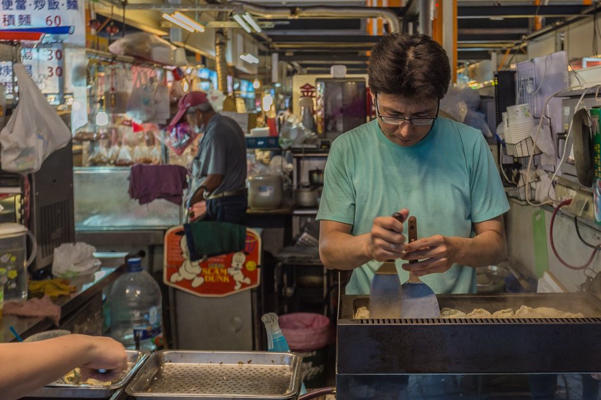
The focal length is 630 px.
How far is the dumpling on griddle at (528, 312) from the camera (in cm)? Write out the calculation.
Edge pixels: (515, 313), (538, 313)
Actual size ≈ 6.3 cm
Size in pixels = 538 − 515 = 23 px
Depth = focal length × actual size ÷ size in pixels = 630 × 6.3 ÷ 23 = 172.6 cm
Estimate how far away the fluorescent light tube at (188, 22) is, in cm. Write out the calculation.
Edge pixels: (174, 12), (204, 30)
Actual size ≈ 38.5 cm
Size in pixels = √((204 − 174)² + (30 − 12)²) = 35 px
Depth = focal length × actual size ÷ size in pixels = 630 × 38.5 ÷ 35 = 693.0 cm
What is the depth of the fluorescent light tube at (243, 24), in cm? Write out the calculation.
Edge pixels: (233, 14), (251, 32)
Actual size ≈ 29.2 cm
Size in pixels = √((251 − 233)² + (32 − 14)²) = 25 px
Depth = focal length × actual size ÷ size in pixels = 630 × 29.2 ÷ 25 = 735.8 cm
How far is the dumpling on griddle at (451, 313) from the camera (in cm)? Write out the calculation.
Edge pixels: (440, 314), (466, 314)
Actual size ≈ 7.1 cm
Size in pixels = 466 − 440 = 26 px
Depth = focal length × actual size ÷ size in pixels = 630 × 7.1 ÷ 26 = 172.0 cm
